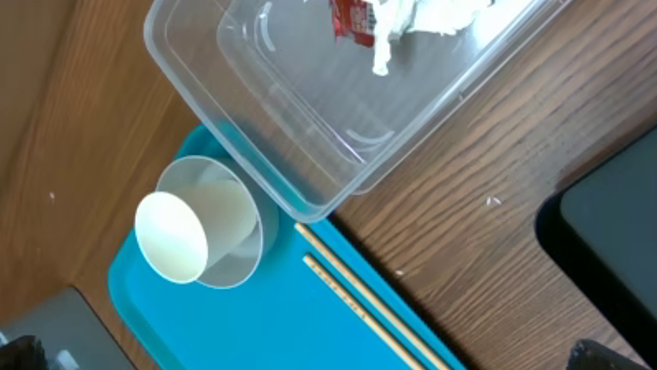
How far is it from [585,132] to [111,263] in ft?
1.717

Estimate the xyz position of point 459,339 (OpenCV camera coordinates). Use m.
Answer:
(0.103, 0.122, 0.430)

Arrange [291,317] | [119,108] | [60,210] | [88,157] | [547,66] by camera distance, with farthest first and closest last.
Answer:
1. [60,210]
2. [88,157]
3. [119,108]
4. [291,317]
5. [547,66]

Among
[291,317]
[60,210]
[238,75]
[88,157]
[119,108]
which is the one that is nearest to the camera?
[238,75]

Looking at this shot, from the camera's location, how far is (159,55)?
1.205 ft

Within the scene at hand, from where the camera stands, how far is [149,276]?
1.948 feet

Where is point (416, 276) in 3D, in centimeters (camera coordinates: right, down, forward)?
(7.0, 7.3, 43.4)

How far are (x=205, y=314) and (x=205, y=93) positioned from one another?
0.936 feet

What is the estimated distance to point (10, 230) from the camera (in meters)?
0.729

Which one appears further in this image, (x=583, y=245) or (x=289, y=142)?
(x=289, y=142)

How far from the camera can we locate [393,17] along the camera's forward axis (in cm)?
34.7

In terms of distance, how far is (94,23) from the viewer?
0.541 metres

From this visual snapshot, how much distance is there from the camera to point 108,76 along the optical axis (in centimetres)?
55.1

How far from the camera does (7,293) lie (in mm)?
778

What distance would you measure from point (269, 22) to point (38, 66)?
0.318 meters

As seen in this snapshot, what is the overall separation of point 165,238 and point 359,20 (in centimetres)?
22.9

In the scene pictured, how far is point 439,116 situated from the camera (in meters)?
0.390

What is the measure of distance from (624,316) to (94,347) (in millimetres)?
573

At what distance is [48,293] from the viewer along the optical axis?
72.0 centimetres

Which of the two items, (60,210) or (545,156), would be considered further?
(60,210)

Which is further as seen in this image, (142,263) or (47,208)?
(47,208)

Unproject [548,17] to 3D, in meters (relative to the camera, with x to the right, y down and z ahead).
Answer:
(0.137, -0.105, 0.337)

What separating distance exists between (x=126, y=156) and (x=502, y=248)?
0.392 metres
